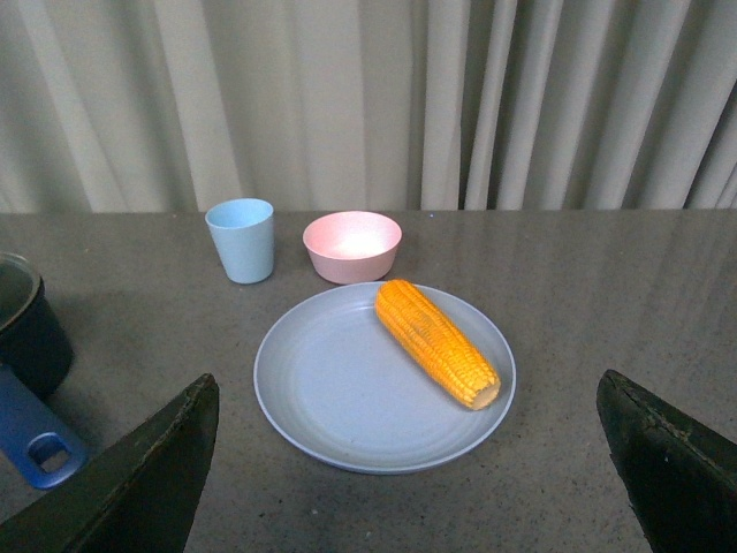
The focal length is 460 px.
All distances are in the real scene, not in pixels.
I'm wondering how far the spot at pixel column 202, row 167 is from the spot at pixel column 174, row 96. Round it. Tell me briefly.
Around 0.10 metres, point to point.
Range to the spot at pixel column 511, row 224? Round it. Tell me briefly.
Around 0.69 metres.
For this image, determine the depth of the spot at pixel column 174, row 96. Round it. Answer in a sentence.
The spot at pixel column 174, row 96 sits about 0.65 metres away.
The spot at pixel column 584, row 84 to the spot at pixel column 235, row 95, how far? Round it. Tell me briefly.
Estimated: 0.48 metres.
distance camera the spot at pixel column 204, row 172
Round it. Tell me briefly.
0.70 metres or so.
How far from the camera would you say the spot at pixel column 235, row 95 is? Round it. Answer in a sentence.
It's 0.64 metres away.
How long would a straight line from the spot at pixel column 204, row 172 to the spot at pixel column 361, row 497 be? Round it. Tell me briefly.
Just about 0.55 metres.
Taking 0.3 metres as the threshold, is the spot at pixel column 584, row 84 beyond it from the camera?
Yes.
